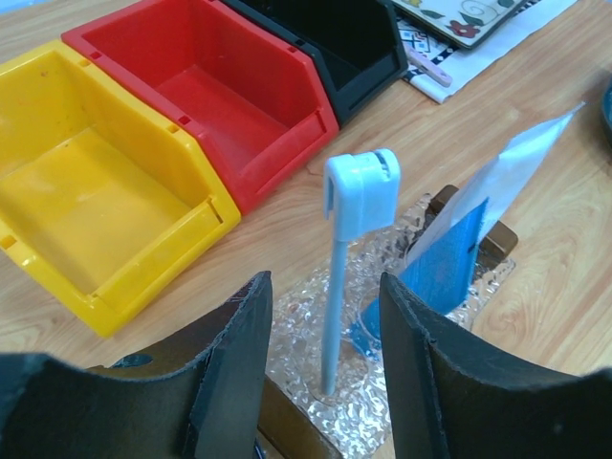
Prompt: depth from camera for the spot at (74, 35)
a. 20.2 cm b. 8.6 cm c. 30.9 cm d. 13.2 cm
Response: c

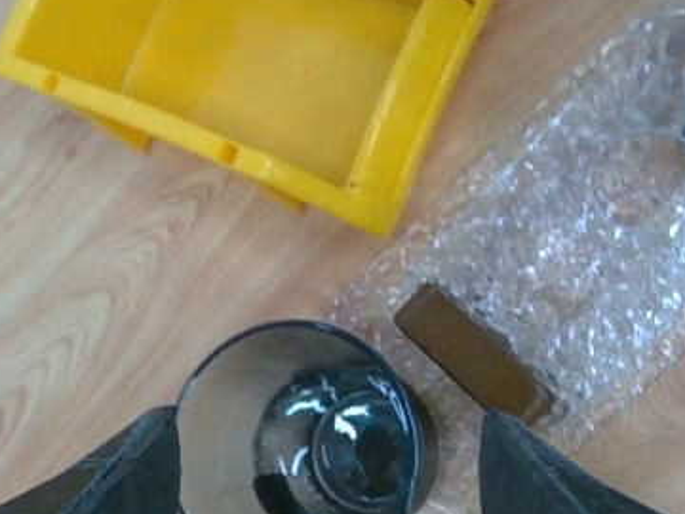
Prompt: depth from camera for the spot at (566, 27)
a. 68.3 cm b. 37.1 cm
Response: b

